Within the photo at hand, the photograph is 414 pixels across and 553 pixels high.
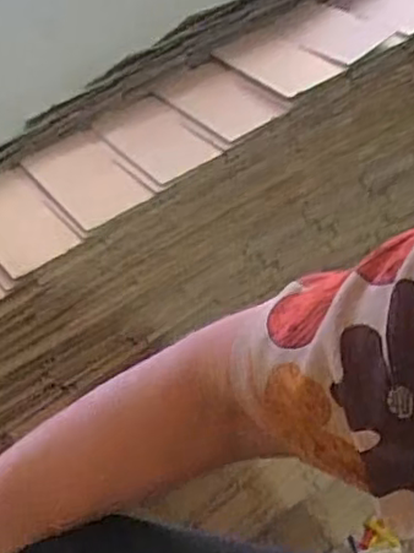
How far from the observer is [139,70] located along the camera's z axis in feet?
2.57

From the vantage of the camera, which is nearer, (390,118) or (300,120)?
(300,120)

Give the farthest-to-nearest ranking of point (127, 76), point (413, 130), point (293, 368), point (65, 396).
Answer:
point (413, 130), point (127, 76), point (65, 396), point (293, 368)

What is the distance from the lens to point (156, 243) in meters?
0.71

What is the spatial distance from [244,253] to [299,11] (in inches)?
11.68

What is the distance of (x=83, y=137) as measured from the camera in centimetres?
75.6

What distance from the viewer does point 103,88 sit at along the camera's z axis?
764 mm

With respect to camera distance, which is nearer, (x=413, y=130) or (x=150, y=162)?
(x=150, y=162)

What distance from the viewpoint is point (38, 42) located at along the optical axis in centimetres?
87.1

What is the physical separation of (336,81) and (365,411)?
53.6cm

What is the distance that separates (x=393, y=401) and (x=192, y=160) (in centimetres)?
50.3

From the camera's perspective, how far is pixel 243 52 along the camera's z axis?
841mm

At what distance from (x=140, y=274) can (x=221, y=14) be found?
31.2cm

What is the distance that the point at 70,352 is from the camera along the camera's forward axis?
0.69 meters

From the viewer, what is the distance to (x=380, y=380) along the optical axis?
1.001ft

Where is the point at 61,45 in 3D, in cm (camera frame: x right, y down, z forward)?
(-17.5, -27.6, 90.2)

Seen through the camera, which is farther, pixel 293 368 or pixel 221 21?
pixel 221 21

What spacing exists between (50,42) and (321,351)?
0.69 metres

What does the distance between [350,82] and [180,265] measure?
0.863ft

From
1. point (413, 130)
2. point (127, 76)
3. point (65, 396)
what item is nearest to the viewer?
point (65, 396)

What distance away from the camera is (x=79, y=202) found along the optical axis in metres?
0.68

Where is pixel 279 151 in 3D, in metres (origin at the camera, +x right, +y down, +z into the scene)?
(0.073, -0.125, 0.764)

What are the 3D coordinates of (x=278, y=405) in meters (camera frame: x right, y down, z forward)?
(0.034, 0.062, 0.355)
